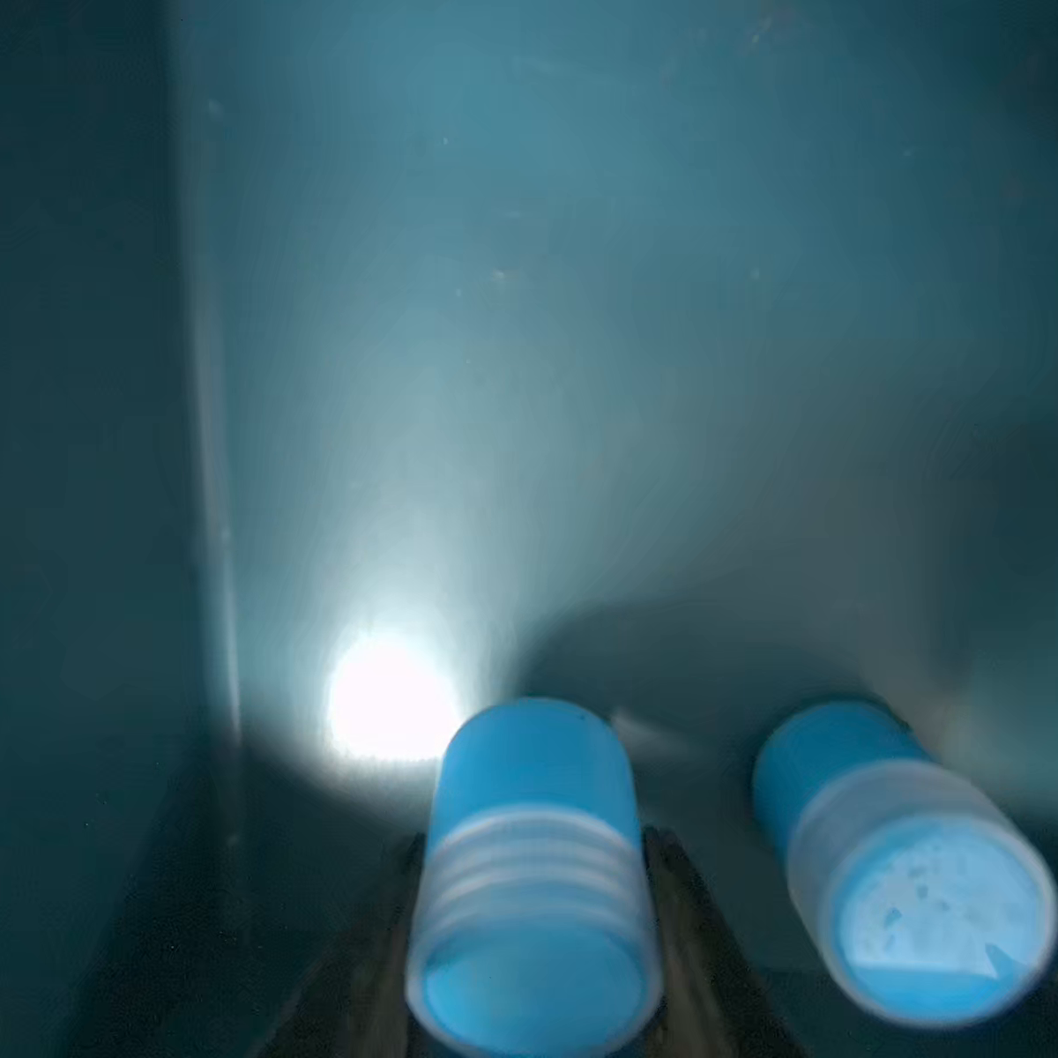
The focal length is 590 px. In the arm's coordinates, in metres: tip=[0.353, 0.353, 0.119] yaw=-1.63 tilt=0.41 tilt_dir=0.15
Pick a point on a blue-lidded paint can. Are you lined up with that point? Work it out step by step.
Blue-lidded paint can: at (532, 953)
Where the gripper would land: (539, 863)
Gap right in the picture ≈ 0.002 m
Gap up in the picture ≈ 0.004 m
Picture right, in the arm's axes = (cos(yaw), sin(yaw)) = (cos(-1.63), sin(-1.63)) = (-0.059, -0.998)
Picture up, in the arm's axes = (-sin(yaw), cos(yaw)) = (0.998, -0.059)
Move = gap right × picture right + gap up × picture up = 0.002 × (-0.059, -0.998) + 0.004 × (0.998, -0.059) = (0.004, -0.002) m
New position = tip + move = (0.353, 0.353) + (0.004, -0.002) = (0.357, 0.351) m
Distance to move = √(0.004² + (-0.002)²) = 0.004 m
Lined up (within 0.02 m)? 0.004 < 0.02, so yes
